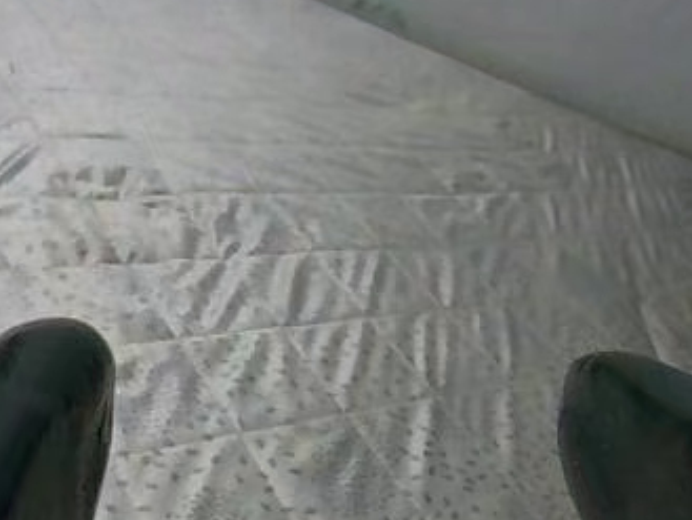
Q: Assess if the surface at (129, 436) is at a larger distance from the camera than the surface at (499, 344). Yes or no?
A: No
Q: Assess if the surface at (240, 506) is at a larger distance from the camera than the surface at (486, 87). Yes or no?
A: No
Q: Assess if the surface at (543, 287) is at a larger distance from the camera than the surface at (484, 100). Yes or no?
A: No
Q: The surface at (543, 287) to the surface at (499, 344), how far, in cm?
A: 14
